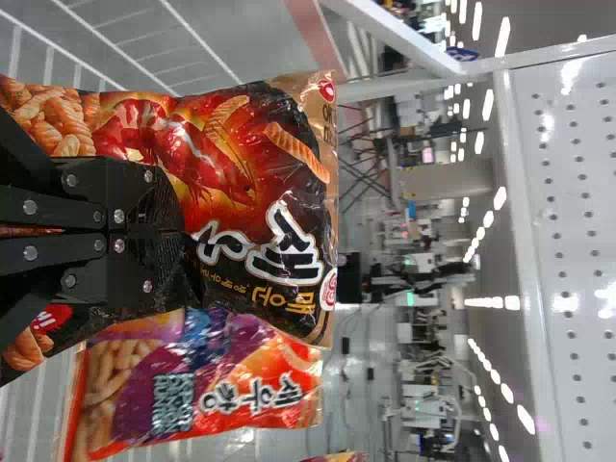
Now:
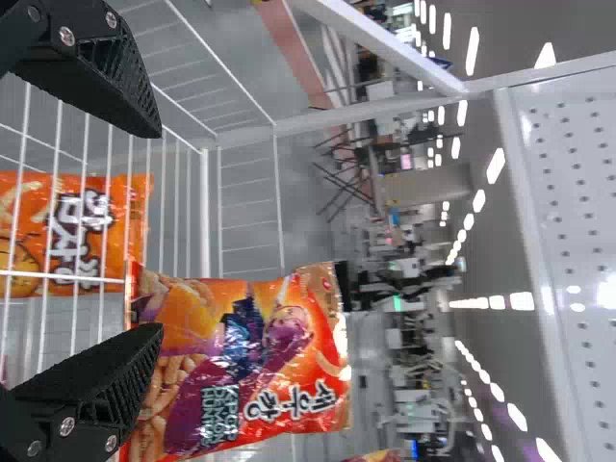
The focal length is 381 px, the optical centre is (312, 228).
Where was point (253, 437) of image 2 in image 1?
[209, 429]
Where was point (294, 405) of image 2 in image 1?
[254, 399]
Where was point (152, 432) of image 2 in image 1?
[99, 418]
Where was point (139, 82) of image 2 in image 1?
moved
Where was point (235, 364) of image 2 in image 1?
[192, 352]
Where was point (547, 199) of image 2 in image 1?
[543, 195]
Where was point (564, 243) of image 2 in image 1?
[559, 243]
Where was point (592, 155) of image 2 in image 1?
[598, 147]
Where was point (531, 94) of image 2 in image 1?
[535, 78]
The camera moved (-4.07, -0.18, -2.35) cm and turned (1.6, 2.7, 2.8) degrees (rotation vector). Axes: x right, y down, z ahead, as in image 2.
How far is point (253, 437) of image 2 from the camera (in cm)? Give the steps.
Same point in image 1: (209, 429)
Lens distortion: small
Without the rotation = (209, 429) rotated by (-1.6, -2.7, -2.8) degrees = (198, 451)
Parallax in x = 198 − 253 = -55 px
Pixels from centre = 198 − 312 = -114 px
Depth = (focal length × move right − pixels from centre × move ahead) ÷ parallax = (381 × (-4.07) − (-114) × (-2.35)) ÷ (-55) = (-1550.67 − 267.9) ÷ (-55) = -1818.57 ÷ (-55) = 33.1 cm
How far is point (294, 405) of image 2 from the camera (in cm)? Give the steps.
Same point in image 1: (254, 399)
Lens distortion: small
Without the rotation = (254, 399) rotated by (-1.6, -2.7, -2.8) degrees = (243, 417)
Parallax in x = 243 − 294 = -51 px
Pixels from centre = 243 − 312 = -69 px
Depth = (focal length × move right − pixels from centre × move ahead) ÷ parallax = (381 × (-4.07) − (-69) × (-2.35)) ÷ (-51) = (-1550.67 − 162.15) ÷ (-51) = -1712.82 ÷ (-51) = 33.6 cm
